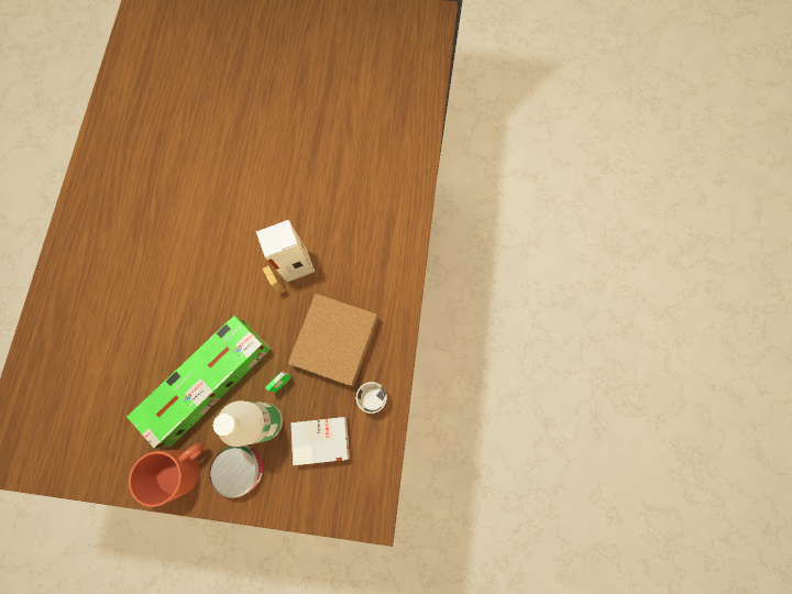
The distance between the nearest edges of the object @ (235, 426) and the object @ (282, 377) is 22 mm.
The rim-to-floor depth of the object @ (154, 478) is 78 mm.
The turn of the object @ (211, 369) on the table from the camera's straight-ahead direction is 48 degrees.
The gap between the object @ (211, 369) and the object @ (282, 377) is 59 mm.
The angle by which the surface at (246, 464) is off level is 0 degrees.
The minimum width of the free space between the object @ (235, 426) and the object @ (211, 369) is 55 mm.
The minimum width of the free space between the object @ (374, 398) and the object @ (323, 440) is 31 mm.
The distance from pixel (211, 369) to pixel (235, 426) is 185 mm.
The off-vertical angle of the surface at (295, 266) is 0 degrees.
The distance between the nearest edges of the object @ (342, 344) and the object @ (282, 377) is 15 mm.
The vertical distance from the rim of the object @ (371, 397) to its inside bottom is 36 mm.
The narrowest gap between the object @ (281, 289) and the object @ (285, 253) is 10 mm.
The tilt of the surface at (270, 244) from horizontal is 0 degrees.
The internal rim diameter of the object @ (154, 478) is 78 mm.
